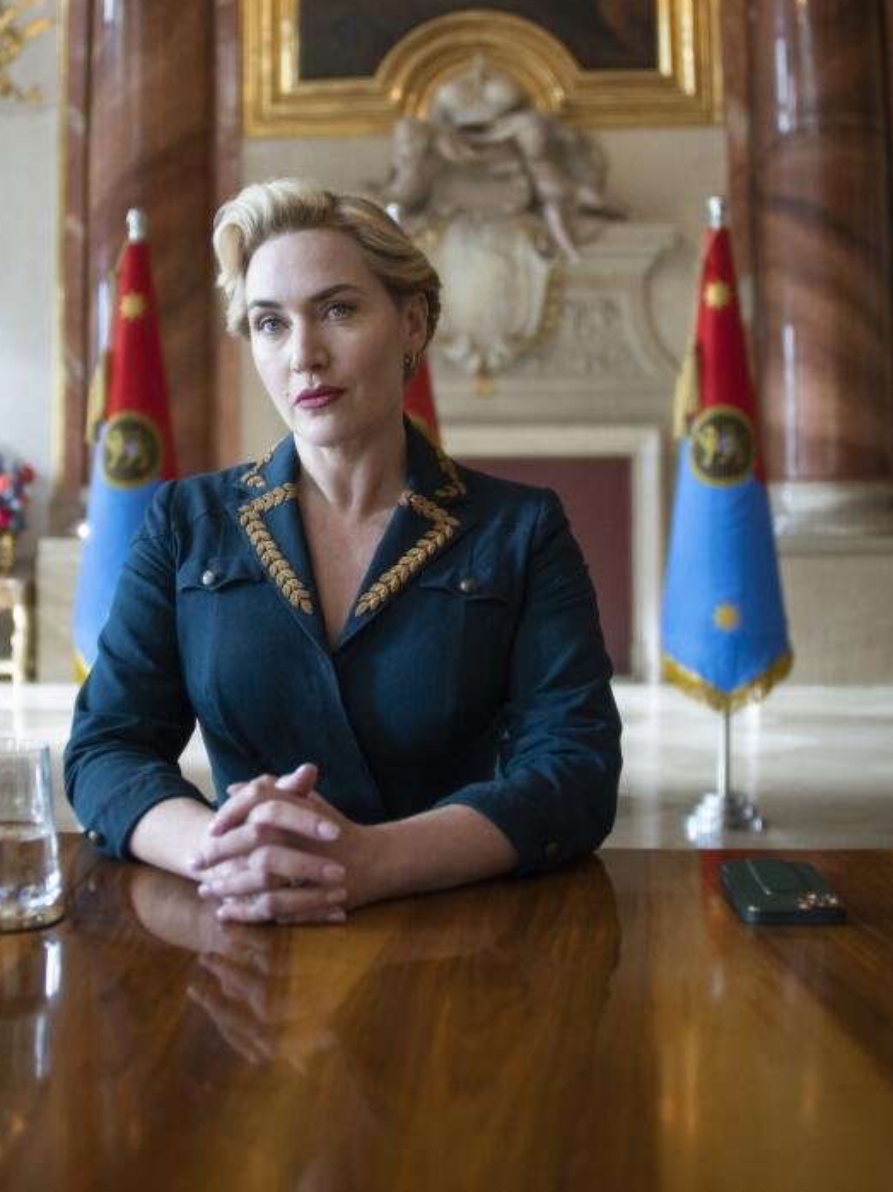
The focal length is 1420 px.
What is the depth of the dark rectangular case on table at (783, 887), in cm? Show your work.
Edge pixels: (721, 891), (836, 892)
Actual size ~ 9.9 cm
Apparent size = sqrt((836 - 721)**2 + (892 - 891)**2) = 115 px
Distance from the camera = focal length * actual size / apparent size = 1420 * 9.9 / 115 = 122.2 cm
